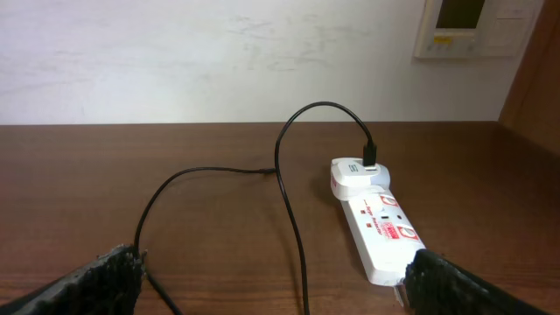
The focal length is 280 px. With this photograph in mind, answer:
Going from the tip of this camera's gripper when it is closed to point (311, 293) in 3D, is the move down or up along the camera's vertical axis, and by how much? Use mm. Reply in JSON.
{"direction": "down", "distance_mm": 94}

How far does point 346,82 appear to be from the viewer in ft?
1.940

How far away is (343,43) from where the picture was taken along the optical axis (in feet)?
1.813

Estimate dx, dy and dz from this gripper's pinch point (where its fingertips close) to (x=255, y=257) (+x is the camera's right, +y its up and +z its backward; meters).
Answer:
(-0.024, -0.073, -0.209)

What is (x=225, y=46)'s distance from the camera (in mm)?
542

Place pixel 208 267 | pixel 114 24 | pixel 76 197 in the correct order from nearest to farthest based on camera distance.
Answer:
pixel 208 267 < pixel 76 197 < pixel 114 24

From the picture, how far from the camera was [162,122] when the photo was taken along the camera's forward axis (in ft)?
1.996

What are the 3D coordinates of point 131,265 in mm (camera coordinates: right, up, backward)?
(-46, -34, -89)

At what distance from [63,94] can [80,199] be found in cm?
30.4

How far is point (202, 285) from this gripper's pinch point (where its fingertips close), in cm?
21.3

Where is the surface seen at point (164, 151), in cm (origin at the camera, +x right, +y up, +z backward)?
(-20.2, 0.9, -50.5)

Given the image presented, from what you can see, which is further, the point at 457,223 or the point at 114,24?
the point at 114,24

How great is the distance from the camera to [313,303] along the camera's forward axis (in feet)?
0.852

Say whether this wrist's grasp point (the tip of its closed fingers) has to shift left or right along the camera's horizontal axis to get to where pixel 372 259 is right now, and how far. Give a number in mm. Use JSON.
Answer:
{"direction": "right", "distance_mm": 92}

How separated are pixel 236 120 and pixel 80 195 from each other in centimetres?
32.1

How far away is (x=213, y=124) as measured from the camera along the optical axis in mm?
608

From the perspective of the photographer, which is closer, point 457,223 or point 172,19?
point 457,223

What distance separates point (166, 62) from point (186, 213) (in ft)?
1.083

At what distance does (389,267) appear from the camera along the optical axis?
0.266m

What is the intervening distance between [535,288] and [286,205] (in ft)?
0.863

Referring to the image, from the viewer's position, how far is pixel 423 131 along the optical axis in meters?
0.595

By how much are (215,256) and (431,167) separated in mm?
375

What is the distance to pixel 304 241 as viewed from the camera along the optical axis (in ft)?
1.064

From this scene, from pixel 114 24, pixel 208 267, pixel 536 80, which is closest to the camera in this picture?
pixel 208 267

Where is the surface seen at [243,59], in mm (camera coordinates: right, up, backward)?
(-66, 191, -555)

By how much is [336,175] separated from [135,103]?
45.6cm

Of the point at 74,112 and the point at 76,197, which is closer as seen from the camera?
the point at 76,197
